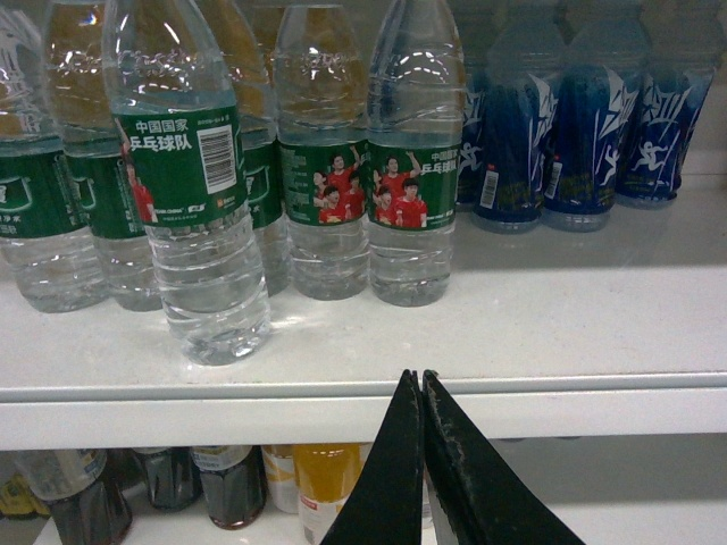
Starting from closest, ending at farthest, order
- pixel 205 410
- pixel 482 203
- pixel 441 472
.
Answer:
pixel 441 472, pixel 205 410, pixel 482 203

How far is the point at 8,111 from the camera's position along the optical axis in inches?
10.50

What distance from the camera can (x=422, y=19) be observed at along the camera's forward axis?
258mm

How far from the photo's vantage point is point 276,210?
12.62 inches

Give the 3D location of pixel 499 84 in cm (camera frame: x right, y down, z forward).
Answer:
(11.2, -17.4, 39.3)

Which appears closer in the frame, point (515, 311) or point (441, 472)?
point (441, 472)

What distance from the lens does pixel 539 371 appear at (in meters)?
0.273

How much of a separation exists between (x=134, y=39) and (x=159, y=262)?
0.109 metres

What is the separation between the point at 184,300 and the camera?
25.5 cm

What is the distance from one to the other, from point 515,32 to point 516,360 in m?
0.282

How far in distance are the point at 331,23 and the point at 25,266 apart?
0.865 ft

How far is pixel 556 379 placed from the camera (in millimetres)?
268

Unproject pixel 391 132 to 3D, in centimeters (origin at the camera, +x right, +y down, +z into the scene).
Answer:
(1.2, -9.2, 27.6)

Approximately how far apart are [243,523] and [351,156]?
41.4 cm

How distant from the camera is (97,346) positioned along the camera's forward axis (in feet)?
0.972

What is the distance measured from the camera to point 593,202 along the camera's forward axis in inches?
17.14

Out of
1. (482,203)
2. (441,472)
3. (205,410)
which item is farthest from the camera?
(482,203)

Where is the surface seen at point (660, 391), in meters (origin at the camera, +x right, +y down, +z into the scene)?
(0.171, 0.064, 0.265)

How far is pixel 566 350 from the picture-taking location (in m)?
0.291

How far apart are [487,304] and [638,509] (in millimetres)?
373

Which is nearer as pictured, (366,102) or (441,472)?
(441,472)

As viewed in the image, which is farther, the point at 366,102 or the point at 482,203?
the point at 482,203
